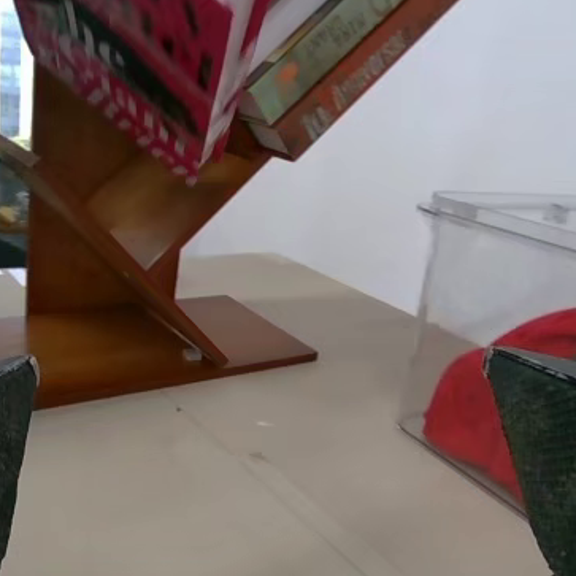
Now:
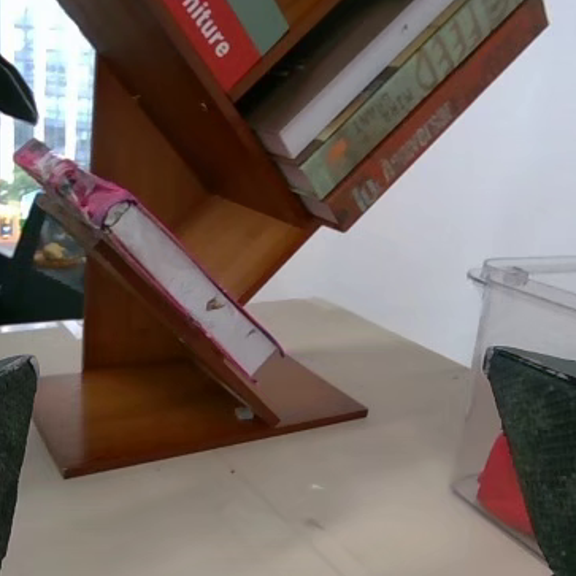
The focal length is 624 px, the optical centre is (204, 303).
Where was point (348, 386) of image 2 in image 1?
[297, 330]
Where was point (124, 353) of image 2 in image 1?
[70, 297]
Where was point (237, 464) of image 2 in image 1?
[183, 402]
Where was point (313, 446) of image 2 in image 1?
[261, 386]
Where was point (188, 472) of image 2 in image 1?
[132, 409]
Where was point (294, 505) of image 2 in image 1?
[240, 440]
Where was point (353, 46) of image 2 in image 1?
out of view
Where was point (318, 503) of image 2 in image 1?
[264, 438]
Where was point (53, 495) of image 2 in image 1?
out of view
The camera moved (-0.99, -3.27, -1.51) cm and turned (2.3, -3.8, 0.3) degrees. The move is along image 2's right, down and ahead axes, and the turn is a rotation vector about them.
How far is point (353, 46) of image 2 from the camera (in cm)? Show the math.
In image 1: out of view, so can't triangulate
Depth ~ 44.7 cm
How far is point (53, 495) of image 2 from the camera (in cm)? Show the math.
In image 1: out of view, so can't triangulate
Depth ~ 44.5 cm
